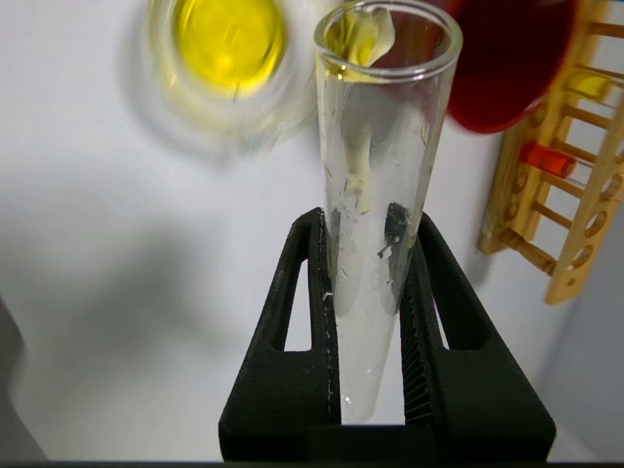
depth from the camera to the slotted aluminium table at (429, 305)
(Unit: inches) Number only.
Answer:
not in view
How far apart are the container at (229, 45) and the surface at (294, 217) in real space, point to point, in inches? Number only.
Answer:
4.5
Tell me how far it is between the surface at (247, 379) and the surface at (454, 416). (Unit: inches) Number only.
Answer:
2.1
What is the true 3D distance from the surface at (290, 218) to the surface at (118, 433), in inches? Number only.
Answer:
7.8
